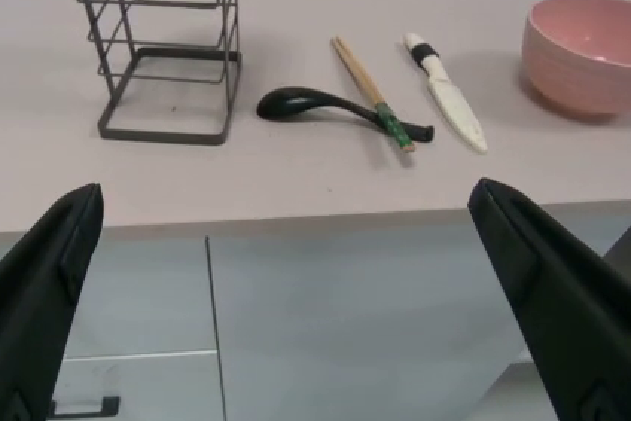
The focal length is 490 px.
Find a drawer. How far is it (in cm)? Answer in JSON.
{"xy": [140, 409], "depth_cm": 65.1}
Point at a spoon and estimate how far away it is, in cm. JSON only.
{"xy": [289, 101], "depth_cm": 44.7}
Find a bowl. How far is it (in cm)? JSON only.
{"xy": [576, 57], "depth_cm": 41.1}
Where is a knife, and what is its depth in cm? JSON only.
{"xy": [447, 94], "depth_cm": 47.5}
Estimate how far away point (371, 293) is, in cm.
47.8
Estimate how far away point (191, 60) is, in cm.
53.4
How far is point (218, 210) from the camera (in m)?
0.37
